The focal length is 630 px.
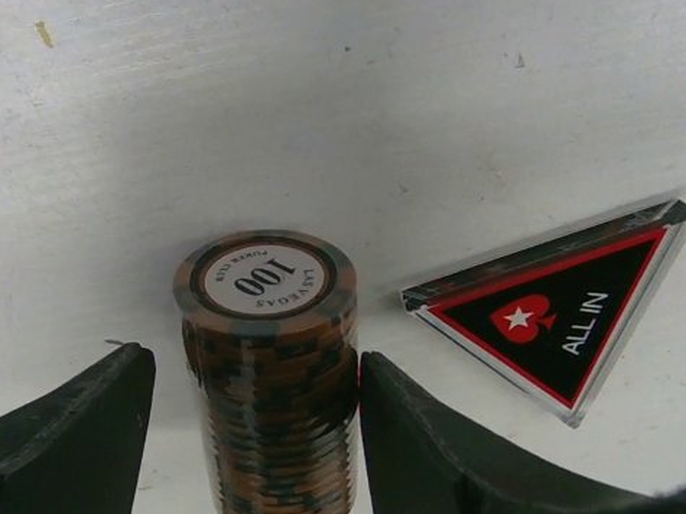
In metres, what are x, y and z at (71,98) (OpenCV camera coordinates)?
(-0.058, -0.034, 0.129)

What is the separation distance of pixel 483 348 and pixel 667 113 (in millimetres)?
69

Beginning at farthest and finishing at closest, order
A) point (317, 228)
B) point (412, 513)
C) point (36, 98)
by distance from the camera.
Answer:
point (317, 228)
point (36, 98)
point (412, 513)

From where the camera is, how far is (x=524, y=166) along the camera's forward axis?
0.497 feet

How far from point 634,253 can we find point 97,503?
134 mm

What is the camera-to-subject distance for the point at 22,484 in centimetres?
7.1

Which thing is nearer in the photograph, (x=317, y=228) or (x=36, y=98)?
(x=36, y=98)

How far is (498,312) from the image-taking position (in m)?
0.164

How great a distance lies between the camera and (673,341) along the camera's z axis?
0.608 feet

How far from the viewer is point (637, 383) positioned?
0.631 ft

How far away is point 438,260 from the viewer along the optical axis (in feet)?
0.530

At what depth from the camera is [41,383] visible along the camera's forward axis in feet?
0.542

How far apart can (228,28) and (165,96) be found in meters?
0.020

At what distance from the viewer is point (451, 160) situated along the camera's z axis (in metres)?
0.148

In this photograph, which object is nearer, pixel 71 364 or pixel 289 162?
pixel 289 162

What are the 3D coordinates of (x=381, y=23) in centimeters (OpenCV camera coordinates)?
(0.7, -4.7, 13.1)

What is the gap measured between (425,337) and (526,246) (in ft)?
0.116

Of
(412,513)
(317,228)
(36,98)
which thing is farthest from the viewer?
(317,228)

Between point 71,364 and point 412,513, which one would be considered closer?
point 412,513

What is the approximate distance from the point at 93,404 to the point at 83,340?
0.224ft

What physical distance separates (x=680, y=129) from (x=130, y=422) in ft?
0.454

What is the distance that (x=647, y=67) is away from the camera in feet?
0.471

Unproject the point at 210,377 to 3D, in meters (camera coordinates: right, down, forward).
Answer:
(-0.028, 0.026, 0.129)
